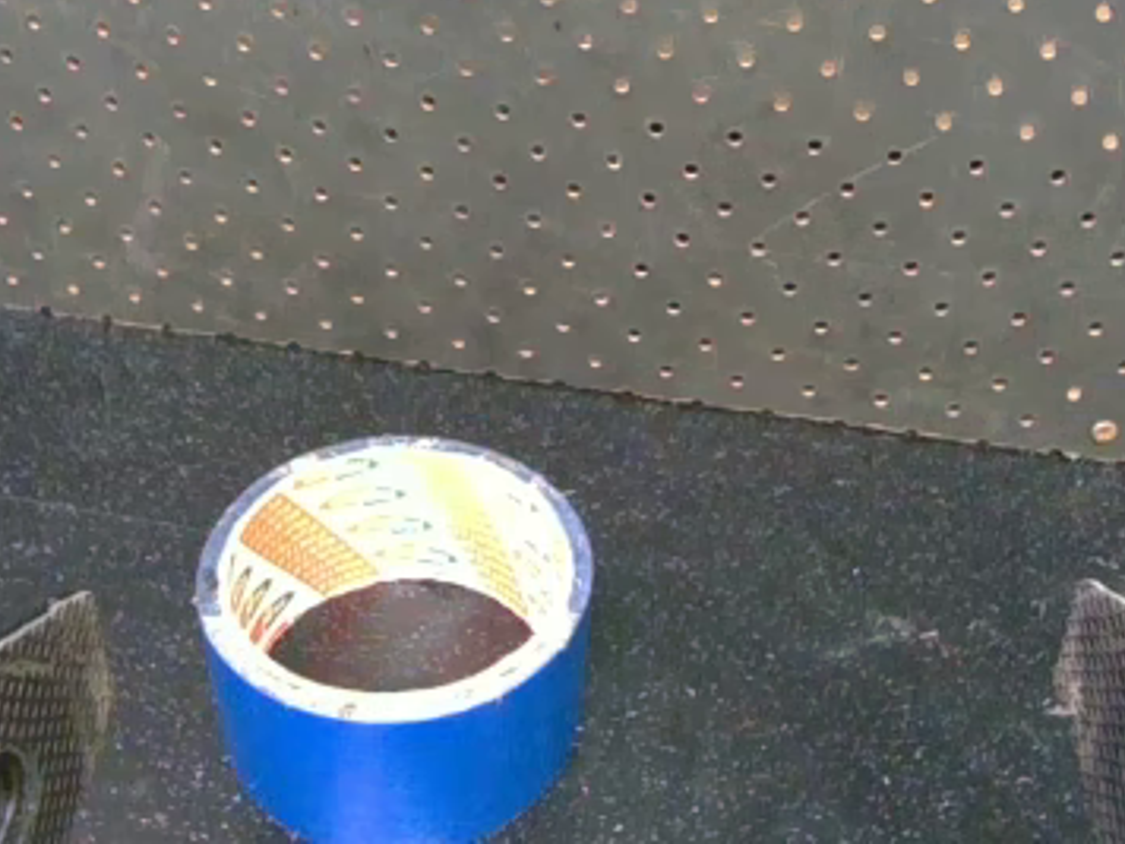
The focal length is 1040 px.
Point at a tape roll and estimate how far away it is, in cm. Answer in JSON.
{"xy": [425, 760], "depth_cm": 21.3}
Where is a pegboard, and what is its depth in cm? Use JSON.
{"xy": [952, 80], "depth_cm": 31.9}
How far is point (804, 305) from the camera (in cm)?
36.0
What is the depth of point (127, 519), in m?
0.32
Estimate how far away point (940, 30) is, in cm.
31.3
